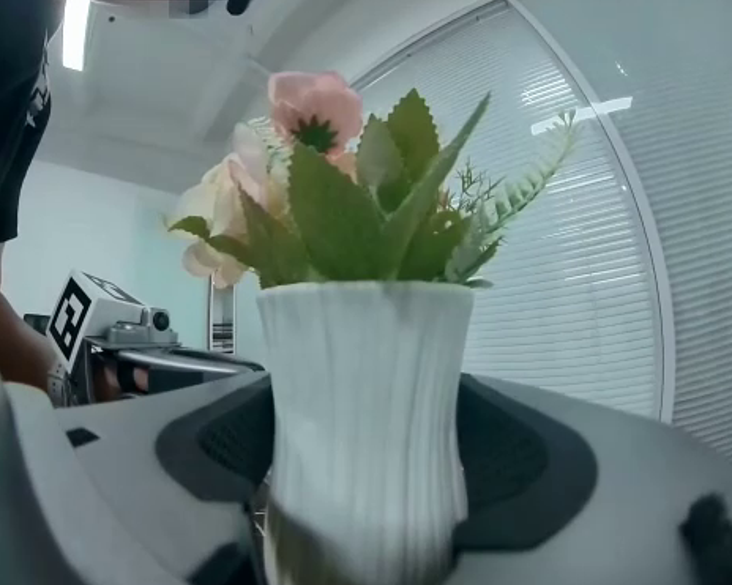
Question: Depth of the white vase near (365,421) from the viewer? I need it in m. No need to be exact. Number only.
Answer: 0.06

Question: Camera distance of the spot at (213,152)? I need it in m. No need to be exact. Number only.
Answer: 2.49

Question: Which is the more faraway one, the spot at (339,63) or the spot at (387,103)?
Answer: spot at (339,63)

Question: Which is the more faraway one, the spot at (336,60) or the spot at (499,142)?
Answer: spot at (336,60)

Question: distance from the spot at (387,103) to the white vase near (365,421)? I need it in m. No need to be exact. Number only.
Answer: 1.26

Question: Order the spot at (169,152) and the spot at (540,344) by distance to the camera: which is closest?
Answer: spot at (540,344)

